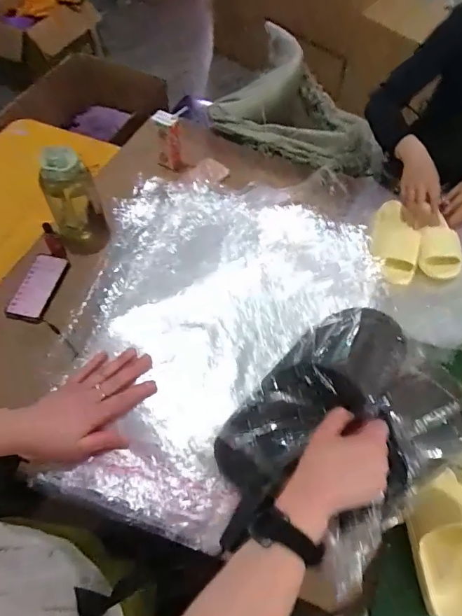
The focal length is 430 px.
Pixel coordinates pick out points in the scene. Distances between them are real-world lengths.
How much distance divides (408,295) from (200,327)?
1.766 ft

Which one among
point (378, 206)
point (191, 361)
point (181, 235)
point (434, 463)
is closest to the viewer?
point (434, 463)

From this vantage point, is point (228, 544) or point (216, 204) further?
point (216, 204)

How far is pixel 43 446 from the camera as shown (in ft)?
1.649

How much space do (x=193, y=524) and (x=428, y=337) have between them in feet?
2.069

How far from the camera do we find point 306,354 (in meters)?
0.507

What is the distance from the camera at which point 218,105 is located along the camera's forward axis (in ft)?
4.117

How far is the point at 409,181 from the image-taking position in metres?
1.059

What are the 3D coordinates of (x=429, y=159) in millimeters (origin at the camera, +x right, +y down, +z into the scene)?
(471, -351, 1034)

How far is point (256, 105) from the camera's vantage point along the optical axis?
1253 millimetres

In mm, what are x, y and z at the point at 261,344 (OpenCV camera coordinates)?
(44, 52, 606)

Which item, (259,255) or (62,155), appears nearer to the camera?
(259,255)

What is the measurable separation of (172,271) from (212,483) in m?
0.302

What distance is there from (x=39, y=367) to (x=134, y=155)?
653 mm

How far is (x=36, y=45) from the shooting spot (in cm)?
210.2

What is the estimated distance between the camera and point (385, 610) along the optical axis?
2.239ft

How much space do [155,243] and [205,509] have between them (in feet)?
1.216

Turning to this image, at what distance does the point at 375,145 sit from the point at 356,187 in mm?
198

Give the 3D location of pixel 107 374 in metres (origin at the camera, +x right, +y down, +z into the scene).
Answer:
(-0.159, 0.087, 0.556)

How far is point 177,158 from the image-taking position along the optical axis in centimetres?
117.1

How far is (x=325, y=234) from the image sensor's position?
662mm

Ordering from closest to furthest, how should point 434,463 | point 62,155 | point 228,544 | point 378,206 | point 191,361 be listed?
1. point 228,544
2. point 434,463
3. point 191,361
4. point 62,155
5. point 378,206
